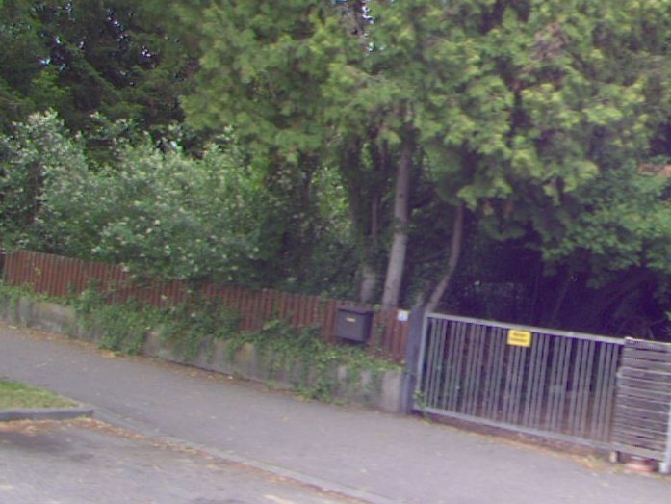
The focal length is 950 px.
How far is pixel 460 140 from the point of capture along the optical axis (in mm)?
8575

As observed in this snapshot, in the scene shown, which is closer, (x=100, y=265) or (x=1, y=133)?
(x=100, y=265)

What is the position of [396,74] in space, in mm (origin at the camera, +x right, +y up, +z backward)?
(596, 1598, -9099)

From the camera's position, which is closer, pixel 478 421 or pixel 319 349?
pixel 478 421

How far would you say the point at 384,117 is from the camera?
9.01 metres

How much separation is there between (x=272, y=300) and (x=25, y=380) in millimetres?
2837

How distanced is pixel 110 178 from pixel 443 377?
20.5ft

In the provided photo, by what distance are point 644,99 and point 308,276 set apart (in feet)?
16.3

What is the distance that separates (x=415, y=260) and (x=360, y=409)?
1.82 m

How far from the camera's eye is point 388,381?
10.3 metres

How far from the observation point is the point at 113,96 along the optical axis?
1874cm

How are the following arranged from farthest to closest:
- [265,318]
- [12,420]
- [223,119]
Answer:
[265,318] > [223,119] > [12,420]

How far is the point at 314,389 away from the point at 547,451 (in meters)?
3.05

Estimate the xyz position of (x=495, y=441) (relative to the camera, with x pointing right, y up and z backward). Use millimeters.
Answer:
(1550, -1789, -9166)

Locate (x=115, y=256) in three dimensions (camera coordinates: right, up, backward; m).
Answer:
(-2.92, -0.09, -14.12)

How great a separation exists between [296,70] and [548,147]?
8.62 feet

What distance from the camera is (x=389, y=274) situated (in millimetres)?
12153

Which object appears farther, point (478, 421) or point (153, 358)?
point (153, 358)

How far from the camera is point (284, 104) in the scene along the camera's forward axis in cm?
983

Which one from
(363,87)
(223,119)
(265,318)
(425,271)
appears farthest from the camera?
(265,318)

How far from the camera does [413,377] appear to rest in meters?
10.2

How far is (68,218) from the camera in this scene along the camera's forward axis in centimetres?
1539

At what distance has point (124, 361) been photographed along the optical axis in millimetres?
12559
